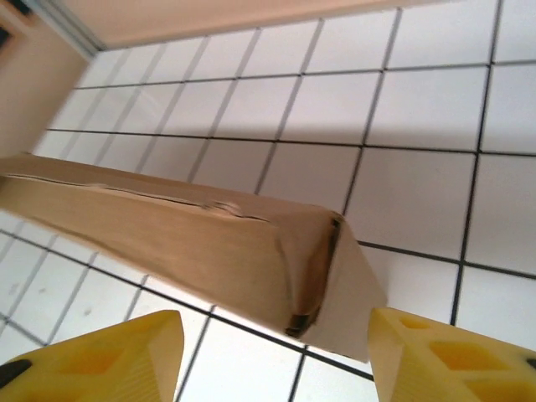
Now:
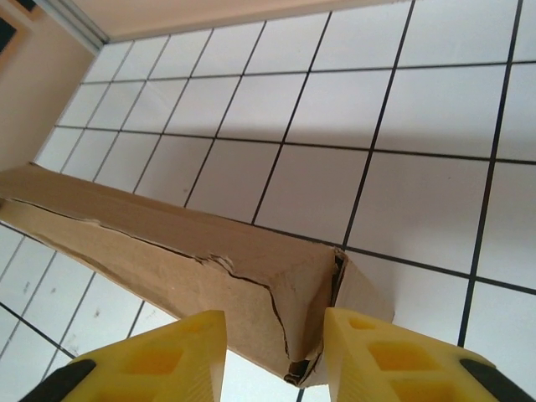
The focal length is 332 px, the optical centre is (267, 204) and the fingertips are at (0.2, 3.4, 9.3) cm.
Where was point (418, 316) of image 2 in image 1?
[410, 301]
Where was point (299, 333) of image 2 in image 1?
[299, 286]
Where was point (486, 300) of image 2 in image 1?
[476, 284]
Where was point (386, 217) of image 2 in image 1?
[377, 208]
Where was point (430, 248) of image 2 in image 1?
[419, 236]
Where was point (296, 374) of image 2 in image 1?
[296, 327]
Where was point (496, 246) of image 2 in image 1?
[484, 232]
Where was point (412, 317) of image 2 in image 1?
[404, 302]
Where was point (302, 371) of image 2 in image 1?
[301, 324]
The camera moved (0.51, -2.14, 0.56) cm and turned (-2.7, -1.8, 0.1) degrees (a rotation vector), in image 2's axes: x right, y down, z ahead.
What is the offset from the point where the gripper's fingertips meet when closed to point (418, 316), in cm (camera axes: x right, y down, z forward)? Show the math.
Match in image 1: (410, 301)
Lens distortion: small
Without the rotation = (410, 301) rotated by (2.7, 1.8, -0.1) degrees = (421, 285)
Shift in y = 285 - 316 = -31 px
Pixels from centre = 285 - 204 = 81 px
Depth = (focal length * move down - pixels from centre * move ahead) / shift = (332 * (-2.14) - 81 * 0.56) / (-31) = (-710.48 - 45.36) / (-31) = -755.84 / (-31) = 24.4 cm
Right of the camera = (x - centre x) * depth / focal length = (418 - 267) * 24.4 / 332 = 11.1 cm
Down from the camera = (y - centre y) * depth / focal length = (316 - 204) * 24.4 / 332 = 8.2 cm
From the fingertips = (right, down, depth) - fingertips = (11.1, 8.2, 24.4) - (0.2, 3.4, 9.3) = (10.9, 4.8, 15.1) cm
Would closing now pinch that exact spot? no
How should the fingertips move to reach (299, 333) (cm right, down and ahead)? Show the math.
Match in image 1: (299, 286)
Lens distortion: small
Without the rotation = (299, 286) rotated by (2.7, 1.8, -0.1) degrees = (309, 270)
Shift in y = 270 - 333 = -63 px
Pixels from centre = 270 - 204 = 66 px
Depth = (focal length * move down - pixels from centre * move ahead) / shift = (332 * (-2.14) - 66 * 0.56) / (-63) = (-710.48 - 36.96) / (-63) = -747.44 / (-63) = 11.9 cm
Right of the camera = (x - centre x) * depth / focal length = (299 - 267) * 11.9 / 332 = 1.1 cm
Down from the camera = (y - centre y) * depth / focal length = (333 - 204) * 11.9 / 332 = 4.6 cm
From the fingertips = (right, down, depth) - fingertips = (1.1, 4.6, 11.9) - (0.2, 3.4, 9.3) = (0.9, 1.2, 2.6) cm
Would closing now pinch that exact spot? no
